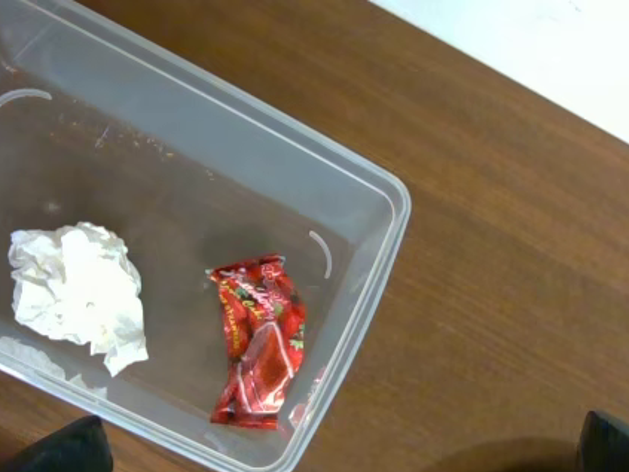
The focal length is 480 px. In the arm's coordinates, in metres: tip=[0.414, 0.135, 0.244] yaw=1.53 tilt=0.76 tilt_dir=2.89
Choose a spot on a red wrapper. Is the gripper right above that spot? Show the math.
Red wrapper: at (262, 305)
Spot straight below the gripper: (277, 417)
Error right in the picture ≈ -0.014 m
Error up in the picture ≈ 0.070 m
Picture right, in the arm's axes = (cos(yaw), sin(yaw)) = (cos(1.53), sin(1.53)) = (0.041, 0.999)
Picture up, in the arm's axes = (-sin(yaw), cos(yaw)) = (-0.999, 0.041)
Move = error right × picture right + error up × picture up = -0.014 × (0.041, 0.999) + 0.070 × (-0.999, 0.041) = (-0.071, -0.011) m
Goal = tip + move = (0.414, 0.135) + (-0.071, -0.011) = (0.343, 0.124) m
Distance to move = √((-0.071)² + (-0.011)²) = 0.072 m
Lined up (within 0.02 m)? 0.072 ≥ 0.02, so no
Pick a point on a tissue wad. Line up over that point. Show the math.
Tissue wad: at (76, 303)
Spot straight below the gripper: (277, 417)
Error right in the picture ≈ -0.126 m
Error up in the picture ≈ 0.066 m
Picture right, in the arm's axes = (cos(yaw), sin(yaw)) = (cos(1.53), sin(1.53)) = (0.041, 0.999)
Picture up, in the arm's axes = (-sin(yaw), cos(yaw)) = (-0.999, 0.041)
Move = error right × picture right + error up × picture up = -0.126 × (0.041, 0.999) + 0.066 × (-0.999, 0.041) = (-0.071, -0.123) m
Goal = tip + move = (0.414, 0.135) + (-0.071, -0.123) = (0.343, 0.012) m
Distance to move = √((-0.071)² + (-0.123)²) = 0.142 m
Lined up before the move (within 0.02 m)? 0.142 ≥ 0.02, so no
